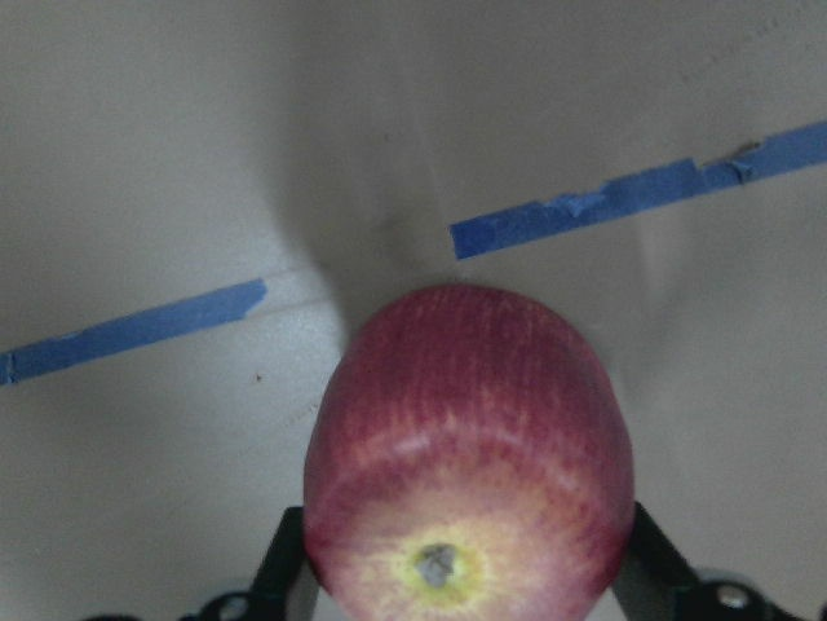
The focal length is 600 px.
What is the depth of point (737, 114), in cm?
13.3
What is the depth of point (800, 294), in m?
0.15
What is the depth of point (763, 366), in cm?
16.5
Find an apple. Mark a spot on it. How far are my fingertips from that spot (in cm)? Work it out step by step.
Where the fingertips would meet: at (461, 531), depth ≈ 16.0 cm
Apple: at (469, 490), depth ≈ 12.0 cm
Ahead = object depth - fingertip depth = 12.0 - 16.0 = -4.0 cm
Right of the fingertips ≈ -0.1 cm
Down from the fingertips ≈ -2.3 cm
Total distance = √(ahead² + right² + down²) = √((-4.0)² + (-0.1)² + (-2.3)²) = 4.6 cm
